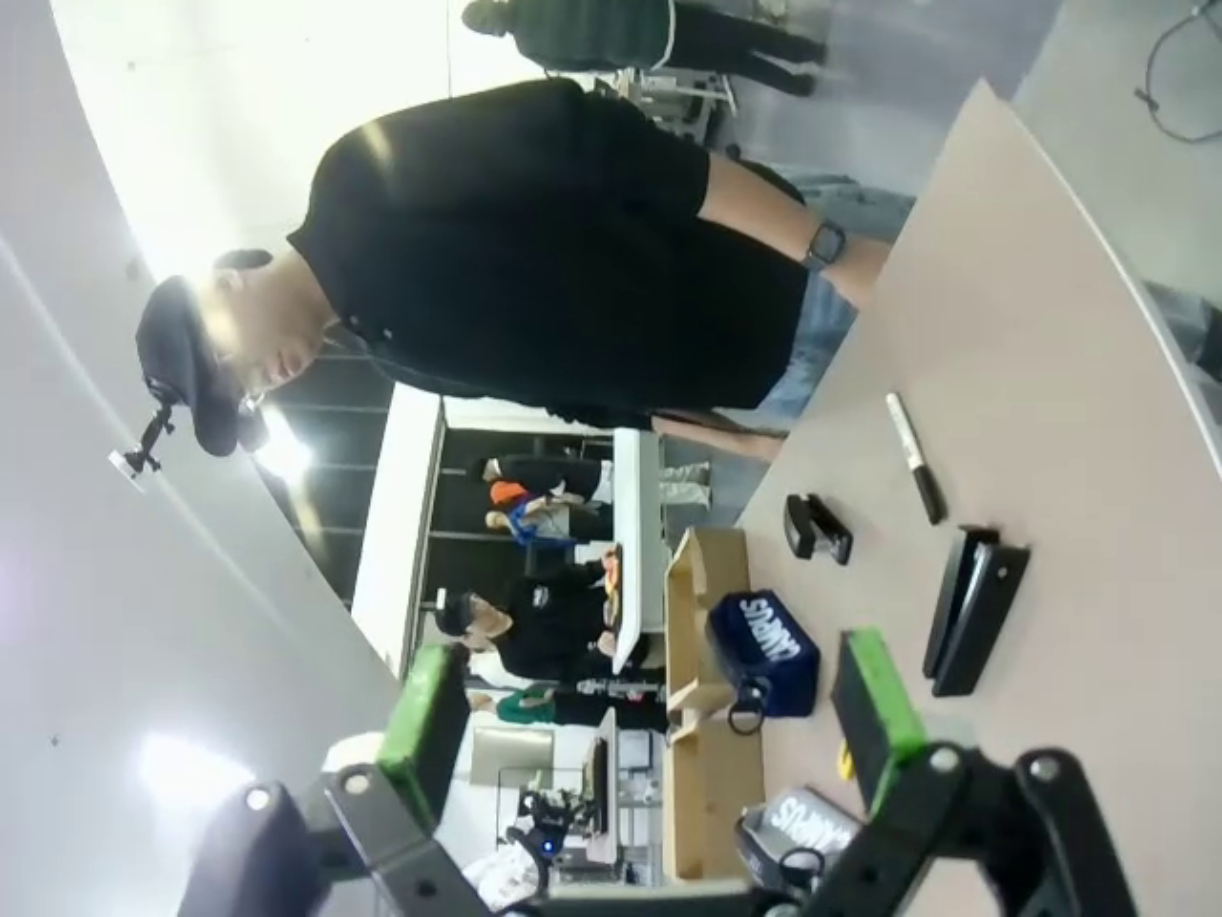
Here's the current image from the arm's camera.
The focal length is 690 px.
Q1. Once the photo is flipped left to right, which side of the frame holds the black stapler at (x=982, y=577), right or left?
A1. left

Q2. If a lamp at the camera lit two equally pale objects, which would get less light, the black stapler or the blue pouch?
A2. the blue pouch

Q3. To get the black stapler sliding toward the blue pouch, which side of it do I hit, left or right, camera view?
A3. right

Q4. Flicking between left and right images of a stereo camera here, which would appear to jump less: the blue pouch or the black stapler?
A4. the blue pouch

